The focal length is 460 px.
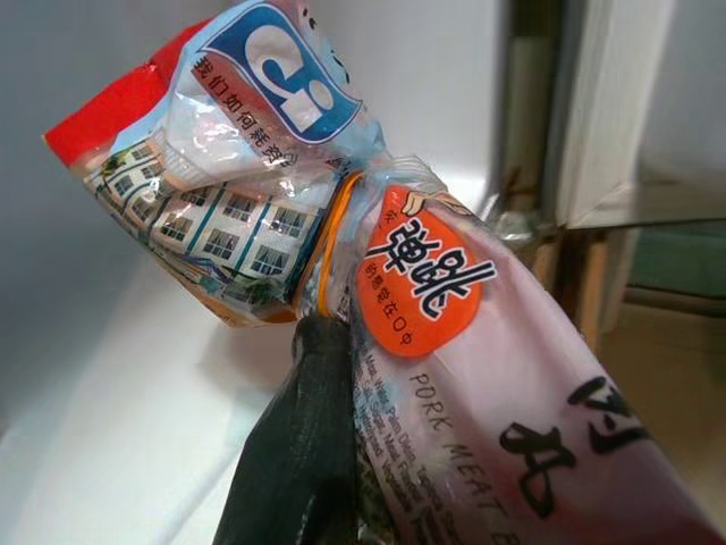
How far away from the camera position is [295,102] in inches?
3.26

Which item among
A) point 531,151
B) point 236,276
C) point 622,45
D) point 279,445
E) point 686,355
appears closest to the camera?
point 279,445

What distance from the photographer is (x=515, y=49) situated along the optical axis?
8.99 inches

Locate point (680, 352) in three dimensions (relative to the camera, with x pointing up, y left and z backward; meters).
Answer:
(-0.156, -0.607, -0.881)

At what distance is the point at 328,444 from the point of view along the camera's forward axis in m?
0.061

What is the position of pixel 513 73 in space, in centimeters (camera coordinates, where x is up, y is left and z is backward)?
(10.2, -7.6, -23.5)

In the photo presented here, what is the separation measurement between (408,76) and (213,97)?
19.7 cm

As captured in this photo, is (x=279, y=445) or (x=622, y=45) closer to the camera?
(x=279, y=445)

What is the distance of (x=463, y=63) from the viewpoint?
240 millimetres

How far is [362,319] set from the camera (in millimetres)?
73

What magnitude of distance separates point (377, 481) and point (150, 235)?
0.060m

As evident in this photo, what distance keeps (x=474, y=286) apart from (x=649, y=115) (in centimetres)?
20.0

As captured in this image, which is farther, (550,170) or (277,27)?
(550,170)

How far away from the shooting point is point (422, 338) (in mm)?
64

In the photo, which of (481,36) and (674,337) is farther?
(674,337)

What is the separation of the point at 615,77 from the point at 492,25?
6.3cm

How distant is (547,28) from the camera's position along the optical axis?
0.221 meters

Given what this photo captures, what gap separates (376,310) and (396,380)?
1.1 cm

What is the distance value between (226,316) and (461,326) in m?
0.066

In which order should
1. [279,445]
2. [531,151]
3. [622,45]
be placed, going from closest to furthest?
[279,445], [622,45], [531,151]

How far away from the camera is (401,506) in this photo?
0.204 ft

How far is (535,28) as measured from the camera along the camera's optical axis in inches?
8.73

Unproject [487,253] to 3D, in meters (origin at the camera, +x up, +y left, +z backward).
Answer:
(0.003, -0.017, -0.066)
